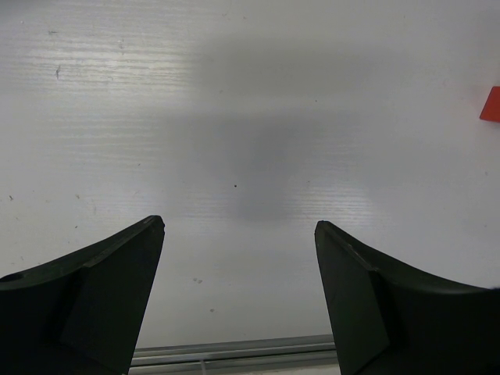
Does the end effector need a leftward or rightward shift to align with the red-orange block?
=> right
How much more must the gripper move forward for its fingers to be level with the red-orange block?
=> approximately 147 mm
